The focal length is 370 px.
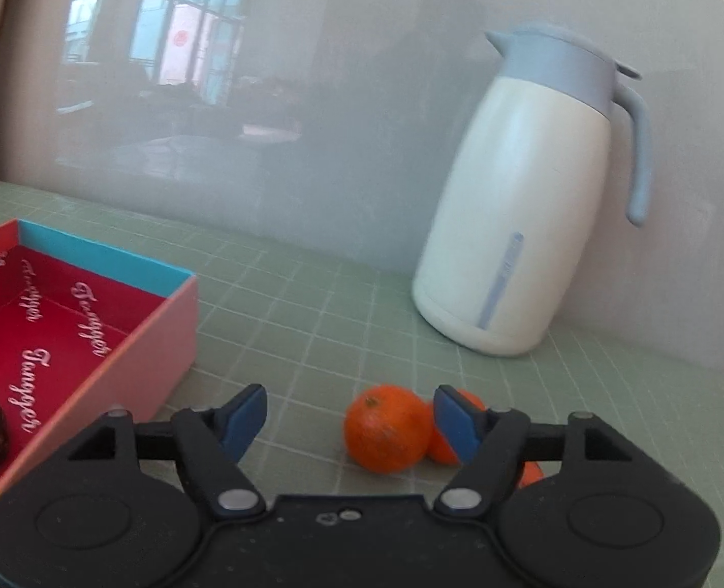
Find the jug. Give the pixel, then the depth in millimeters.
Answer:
(517, 210), 240 millimeters

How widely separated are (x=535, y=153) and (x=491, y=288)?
0.331 ft

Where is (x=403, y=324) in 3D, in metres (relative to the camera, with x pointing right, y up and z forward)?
(0.033, -0.024, 0.298)

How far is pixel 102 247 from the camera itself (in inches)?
7.11

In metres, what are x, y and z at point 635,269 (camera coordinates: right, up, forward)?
(0.323, 0.030, 0.360)

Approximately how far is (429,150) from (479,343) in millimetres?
193

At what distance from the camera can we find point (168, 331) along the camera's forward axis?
0.511 ft

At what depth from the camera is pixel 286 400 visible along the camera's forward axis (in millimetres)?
198

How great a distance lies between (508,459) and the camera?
0.068 meters

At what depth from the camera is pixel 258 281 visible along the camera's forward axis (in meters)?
0.302

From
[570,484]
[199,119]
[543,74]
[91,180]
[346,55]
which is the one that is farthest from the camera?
[91,180]

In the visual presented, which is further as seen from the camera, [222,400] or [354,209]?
[354,209]

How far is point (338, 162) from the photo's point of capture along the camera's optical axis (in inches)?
14.28

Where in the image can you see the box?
(120,358)

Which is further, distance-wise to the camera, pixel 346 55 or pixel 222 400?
pixel 346 55

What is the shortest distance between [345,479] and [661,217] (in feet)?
1.419

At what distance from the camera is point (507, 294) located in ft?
0.849

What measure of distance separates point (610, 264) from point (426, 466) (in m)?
0.335

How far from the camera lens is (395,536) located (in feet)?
0.158
